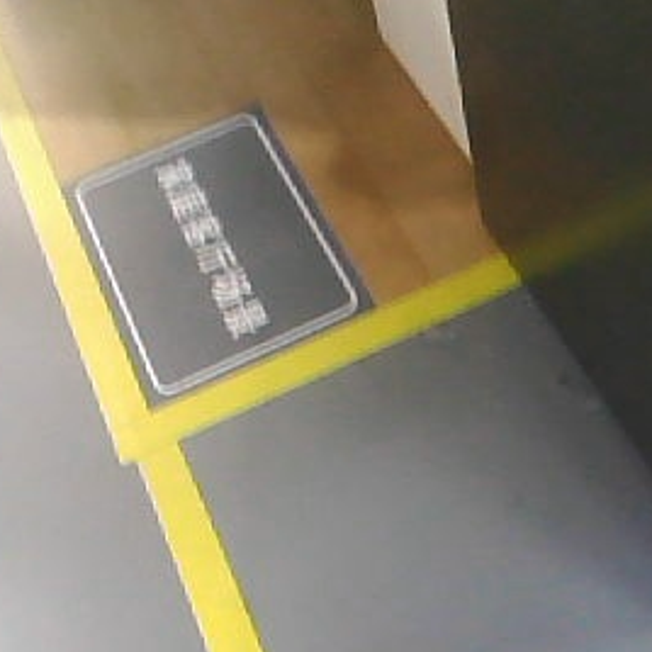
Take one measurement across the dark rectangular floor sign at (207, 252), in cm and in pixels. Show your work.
True size ≈ 28.7 cm
Edge pixels: (110, 295), (315, 205)
Size in the image = √((315 − 110)² + (295 − 205)²) = 224 px
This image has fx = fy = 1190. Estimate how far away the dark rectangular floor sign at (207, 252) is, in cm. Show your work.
Distance = focal length × true size / size in the image = 1190 × 28.7 / 224 = 152.5 cm
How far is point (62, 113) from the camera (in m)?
1.73
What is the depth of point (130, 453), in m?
1.40
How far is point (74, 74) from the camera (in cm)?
176.9
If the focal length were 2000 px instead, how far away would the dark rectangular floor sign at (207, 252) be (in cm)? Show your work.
Distance = focal length × true size / size in the image = 2000 × 28.7 / 224 = 256.2 cm
